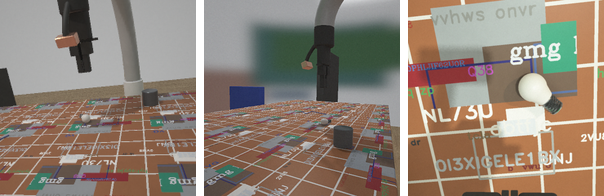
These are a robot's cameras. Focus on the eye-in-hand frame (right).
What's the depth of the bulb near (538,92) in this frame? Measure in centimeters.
19.9
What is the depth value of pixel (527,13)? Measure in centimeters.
20.0
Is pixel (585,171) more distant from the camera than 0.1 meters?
Yes
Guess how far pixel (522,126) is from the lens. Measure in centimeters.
23.5
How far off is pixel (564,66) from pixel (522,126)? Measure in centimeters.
6.7
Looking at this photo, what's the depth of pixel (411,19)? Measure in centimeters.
20.5
